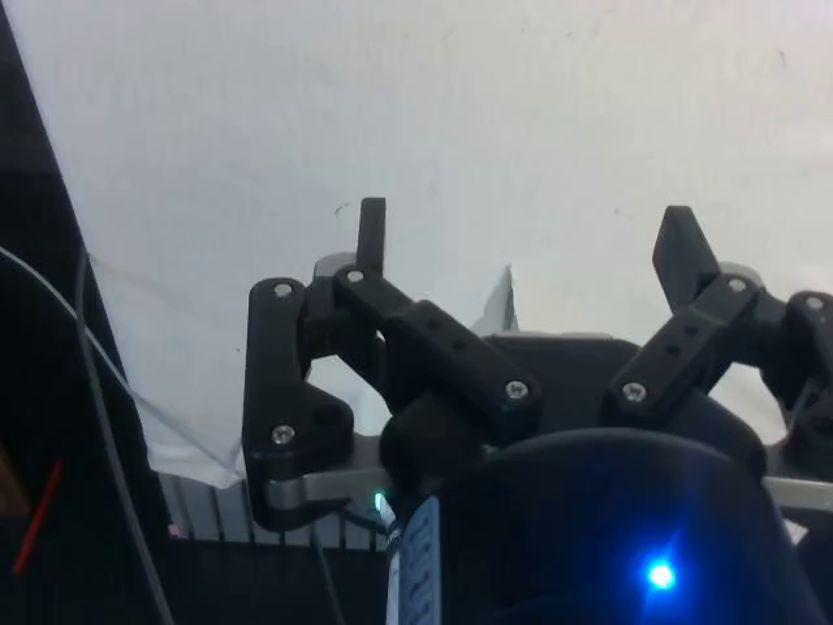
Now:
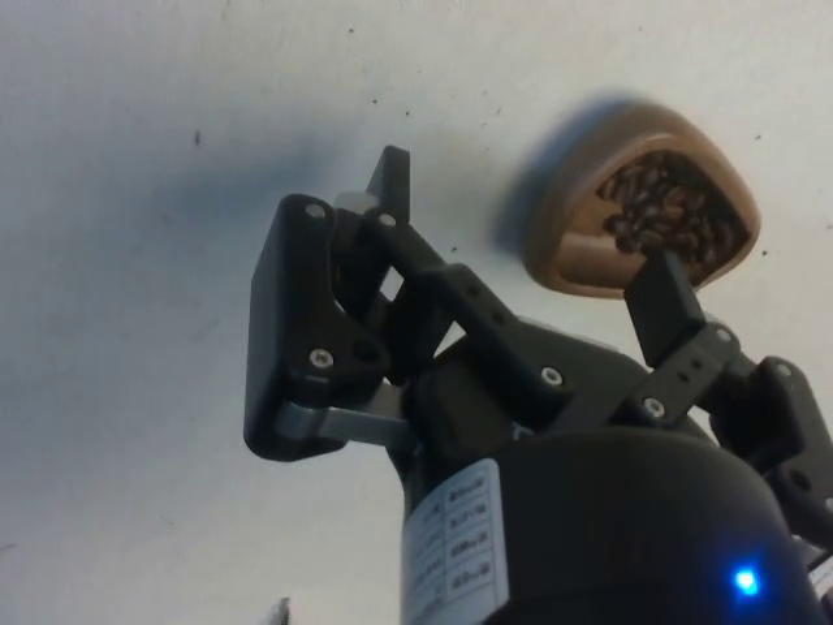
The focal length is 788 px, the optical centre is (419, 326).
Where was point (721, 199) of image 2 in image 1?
out of view
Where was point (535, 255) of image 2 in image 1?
out of view
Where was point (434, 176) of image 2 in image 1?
out of view
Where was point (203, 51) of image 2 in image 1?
out of view
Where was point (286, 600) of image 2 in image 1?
[511, 268]
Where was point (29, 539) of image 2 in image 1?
[358, 198]
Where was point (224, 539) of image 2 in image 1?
[468, 207]
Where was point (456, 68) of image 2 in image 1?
out of view
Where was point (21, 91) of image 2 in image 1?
out of view
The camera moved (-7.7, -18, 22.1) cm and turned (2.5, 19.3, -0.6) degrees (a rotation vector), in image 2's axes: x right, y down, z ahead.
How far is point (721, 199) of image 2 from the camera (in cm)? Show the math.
In image 1: out of view, so can't triangulate
Depth ~ 29.1 cm
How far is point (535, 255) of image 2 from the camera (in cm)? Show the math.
In image 1: out of view, so can't triangulate
Depth ~ 29.1 cm
